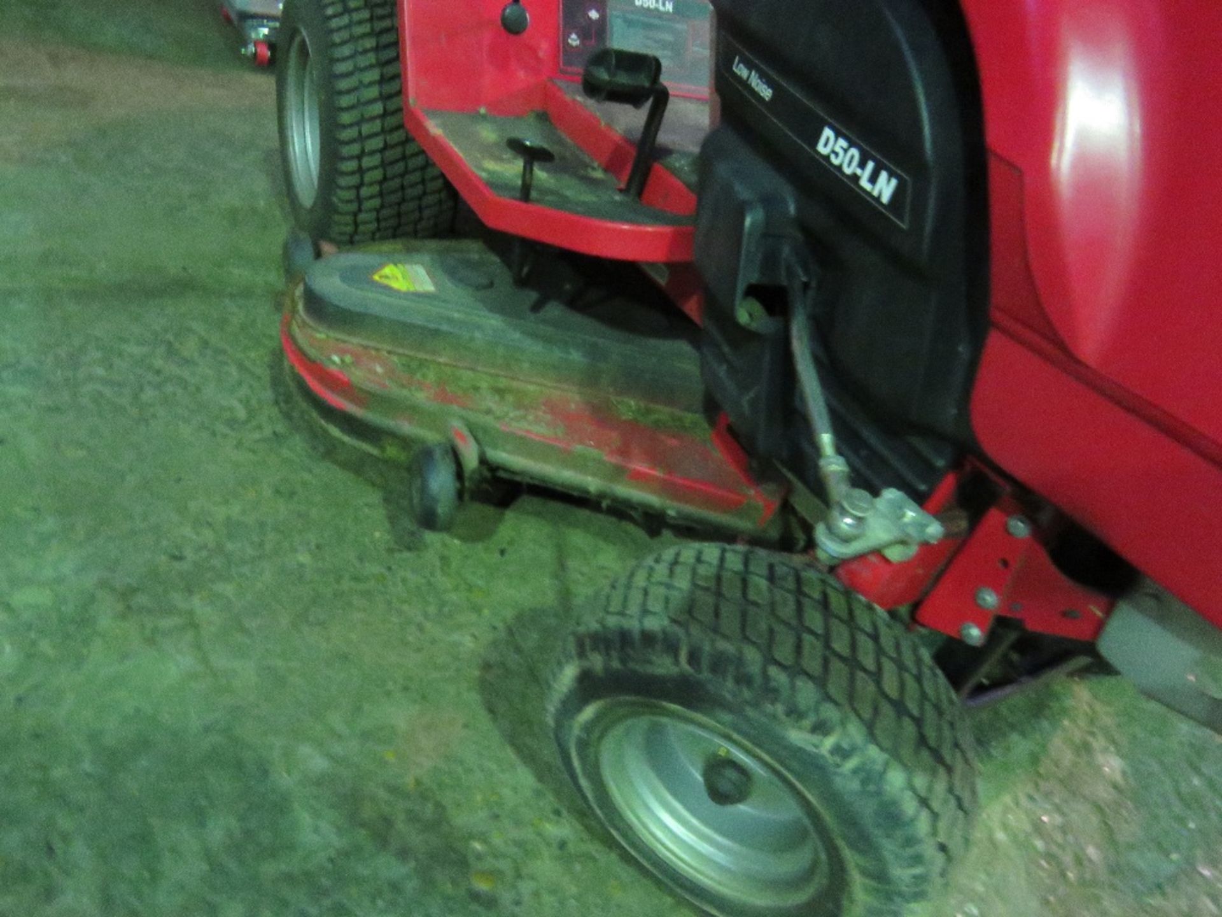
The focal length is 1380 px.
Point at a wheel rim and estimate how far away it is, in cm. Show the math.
Location: (302, 121)
Edges: (298, 32), (305, 206)
Size in pixels = sqrt((305 - 298)**2 + (206 - 32)**2) = 174 px
Real size ~ 23.8 cm
Depth = focal length * real size / size in pixels = 1380 * 23.8 / 174 = 188.8 cm
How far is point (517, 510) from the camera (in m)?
1.540
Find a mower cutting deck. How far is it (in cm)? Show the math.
Location: (526, 377)
Edges: (298, 289), (779, 490)
Size in pixels = sqrt((779 - 298)**2 + (490 - 289)**2) = 521 px
Real size ~ 53.6 cm
Depth = focal length * real size / size in pixels = 1380 * 53.6 / 521 = 142.0 cm
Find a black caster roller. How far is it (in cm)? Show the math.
Location: (435, 487)
Edges: (434, 531), (435, 444)
Size in pixels = sqrt((435 - 434)**2 + (531 - 444)**2) = 87 px
Real size ~ 8.5 cm
Depth = focal length * real size / size in pixels = 1380 * 8.5 / 87 = 134.8 cm
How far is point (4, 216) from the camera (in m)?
1.922
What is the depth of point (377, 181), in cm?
167.2
